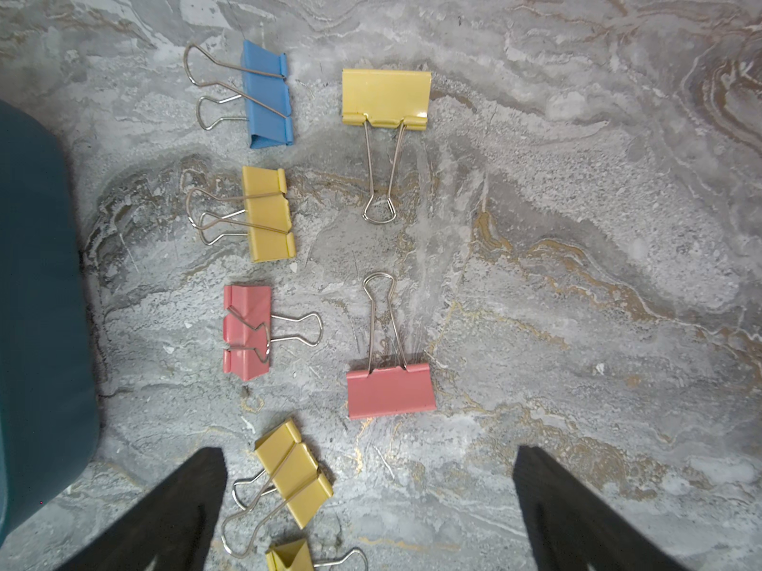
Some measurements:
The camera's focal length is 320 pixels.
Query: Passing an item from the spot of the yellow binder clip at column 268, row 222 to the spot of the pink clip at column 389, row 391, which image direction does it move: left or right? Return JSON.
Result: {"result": "right"}
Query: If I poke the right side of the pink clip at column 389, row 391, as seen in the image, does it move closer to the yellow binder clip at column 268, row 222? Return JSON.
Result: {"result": "yes"}
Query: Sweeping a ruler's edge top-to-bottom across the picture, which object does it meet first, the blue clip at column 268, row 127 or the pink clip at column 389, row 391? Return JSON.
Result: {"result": "the blue clip"}
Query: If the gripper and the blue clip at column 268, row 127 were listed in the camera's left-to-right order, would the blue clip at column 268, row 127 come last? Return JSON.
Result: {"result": "no"}
